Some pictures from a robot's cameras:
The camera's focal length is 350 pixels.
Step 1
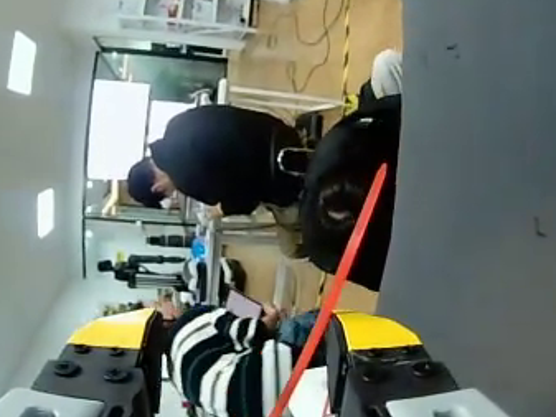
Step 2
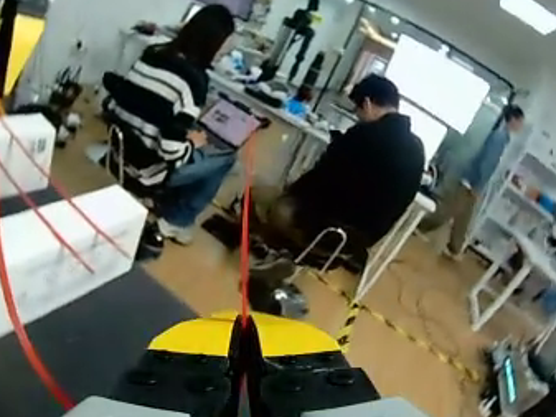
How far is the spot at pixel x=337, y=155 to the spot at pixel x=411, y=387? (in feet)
4.3

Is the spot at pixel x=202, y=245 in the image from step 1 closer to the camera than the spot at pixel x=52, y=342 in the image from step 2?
No.

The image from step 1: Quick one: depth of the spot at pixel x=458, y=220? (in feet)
1.0

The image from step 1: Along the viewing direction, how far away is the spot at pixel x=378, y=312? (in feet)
1.4

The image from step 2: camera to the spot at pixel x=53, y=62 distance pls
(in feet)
7.3

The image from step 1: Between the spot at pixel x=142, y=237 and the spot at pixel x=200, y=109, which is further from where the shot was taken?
spot at pixel x=142, y=237

